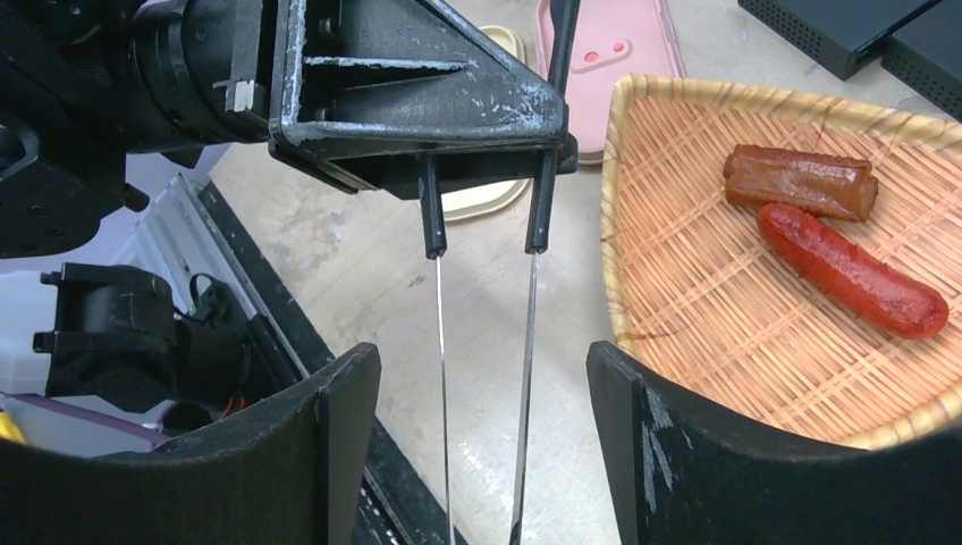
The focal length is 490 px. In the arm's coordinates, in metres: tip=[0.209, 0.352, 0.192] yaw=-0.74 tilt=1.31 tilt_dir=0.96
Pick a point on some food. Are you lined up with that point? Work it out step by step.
Food: pixel (896, 303)
Where the gripper would land if lowered straight down: (616, 443)
Offset right in the picture ≈ 0.142 m
Offset up in the picture ≈ 0.046 m
Picture right, in the arm's axes = (cos(yaw), sin(yaw)) = (cos(-0.74), sin(-0.74)) = (0.738, -0.674)
Picture up, in the arm's axes = (-sin(yaw), cos(yaw)) = (0.674, 0.738)
Move = offset right × picture right + offset up × picture up = 0.142 × (0.738, -0.674) + 0.046 × (0.674, 0.738) = (0.136, -0.062) m
New position = tip + move = (0.209, 0.352) + (0.136, -0.062) = (0.345, 0.290) m
Distance to move = √(0.136² + (-0.062)²) = 0.149 m
Lined up (within 0.02 m)? 0.149 ≥ 0.02, so no
